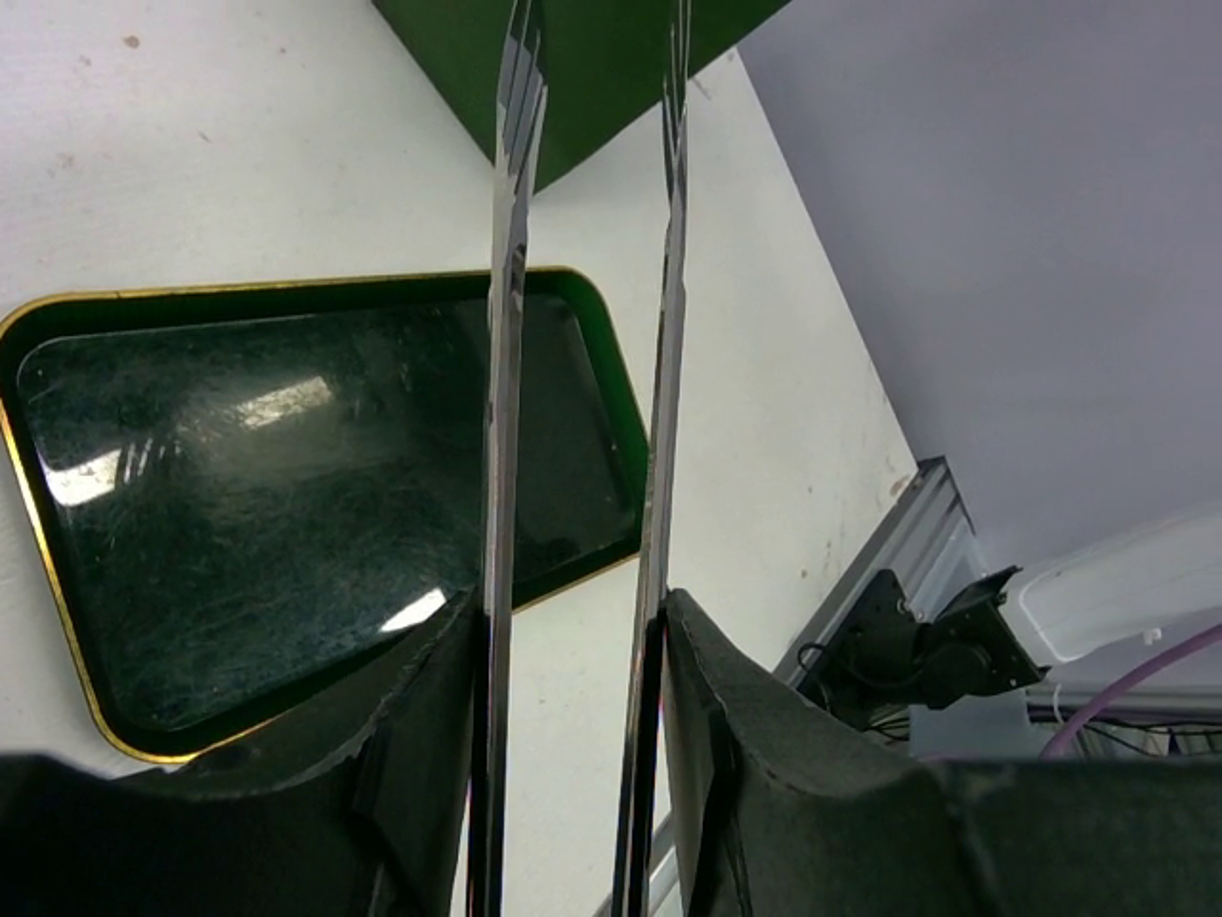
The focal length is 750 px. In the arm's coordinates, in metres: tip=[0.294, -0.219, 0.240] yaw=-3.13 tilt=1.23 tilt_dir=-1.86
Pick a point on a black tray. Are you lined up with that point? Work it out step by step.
Black tray: pixel (249, 463)
Going straight down, the gripper lands at: (249, 633)
Gap right in the picture ≈ -0.010 m
Gap up in the picture ≈ 0.073 m
Picture right, in the arm's axes = (cos(yaw), sin(yaw)) = (cos(-3.13), sin(-3.13)) = (-1.000, -0.012)
Picture up, in the arm's axes = (-sin(yaw), cos(yaw)) = (0.012, -1.000)
Move = gap right · picture right + gap up · picture up = -0.010 · (-1.000, -0.012) + 0.073 · (0.012, -1.000) = (0.011, -0.073) m
New position = tip + move = (0.294, -0.219) + (0.011, -0.073) = (0.305, -0.292) m
Length of the move = √(0.011² + (-0.073)²) = 0.074 m
Lined up (within 0.02 m)? 0.074 ≥ 0.02, so no
